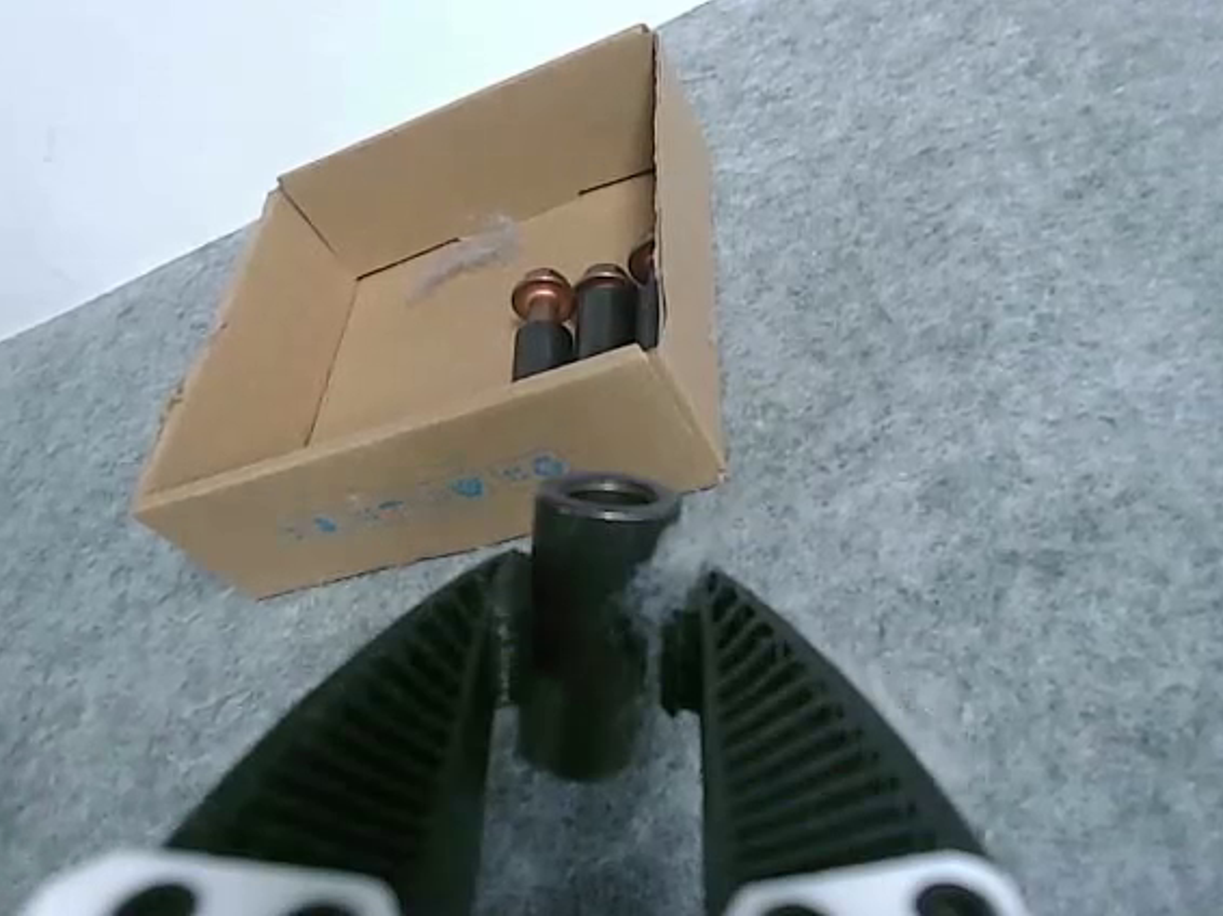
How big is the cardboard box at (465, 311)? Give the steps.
Real span ≈ 15.6 cm
Endpoints: (182, 386), (709, 247)
Span in pixels = sqrt((709 - 182)^2 + (386 - 247)^2) = 545 px
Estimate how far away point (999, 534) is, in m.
0.197
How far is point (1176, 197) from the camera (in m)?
0.232
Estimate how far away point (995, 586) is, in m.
0.191
